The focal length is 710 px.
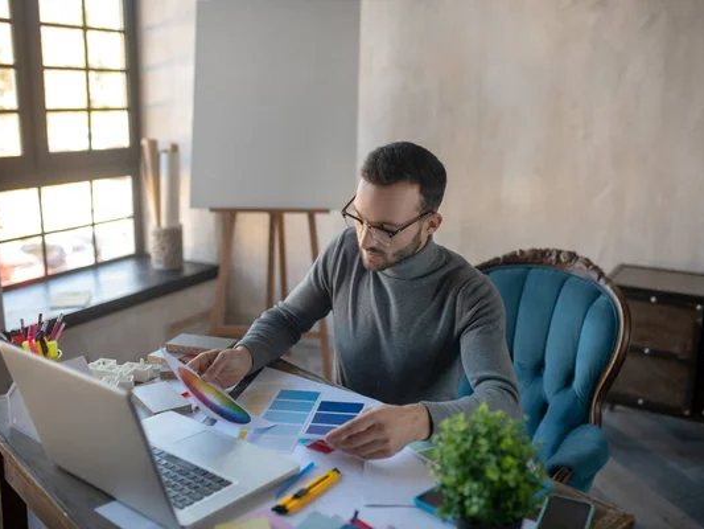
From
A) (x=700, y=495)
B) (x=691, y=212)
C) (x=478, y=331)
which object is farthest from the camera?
(x=691, y=212)

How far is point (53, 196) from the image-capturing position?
3.32 m

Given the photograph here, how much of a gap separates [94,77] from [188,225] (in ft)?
2.90

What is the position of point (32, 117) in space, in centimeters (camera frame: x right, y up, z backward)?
(-141, 65, -316)

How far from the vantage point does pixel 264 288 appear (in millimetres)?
3897

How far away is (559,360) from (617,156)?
1614mm

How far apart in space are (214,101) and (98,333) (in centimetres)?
113

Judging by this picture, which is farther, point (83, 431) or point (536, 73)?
point (536, 73)

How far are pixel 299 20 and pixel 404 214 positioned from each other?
1.77 metres

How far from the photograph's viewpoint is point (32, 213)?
127 inches

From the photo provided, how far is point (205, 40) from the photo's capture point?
3.06 metres

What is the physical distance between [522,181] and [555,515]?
7.68ft

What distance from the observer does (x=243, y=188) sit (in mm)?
3110

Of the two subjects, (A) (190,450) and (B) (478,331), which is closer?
(A) (190,450)

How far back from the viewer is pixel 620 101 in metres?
2.98

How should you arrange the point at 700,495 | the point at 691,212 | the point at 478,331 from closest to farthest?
the point at 478,331
the point at 700,495
the point at 691,212

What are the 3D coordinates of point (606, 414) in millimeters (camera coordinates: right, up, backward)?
(1133, -666, -3115)

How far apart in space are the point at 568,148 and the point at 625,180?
0.92 ft

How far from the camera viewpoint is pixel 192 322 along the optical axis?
3.64 metres

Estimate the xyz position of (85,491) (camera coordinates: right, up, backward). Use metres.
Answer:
(-0.43, -0.36, -1.14)

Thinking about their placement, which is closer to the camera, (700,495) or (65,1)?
(700,495)

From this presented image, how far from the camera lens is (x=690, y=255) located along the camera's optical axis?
297 cm

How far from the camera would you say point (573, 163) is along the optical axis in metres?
3.11
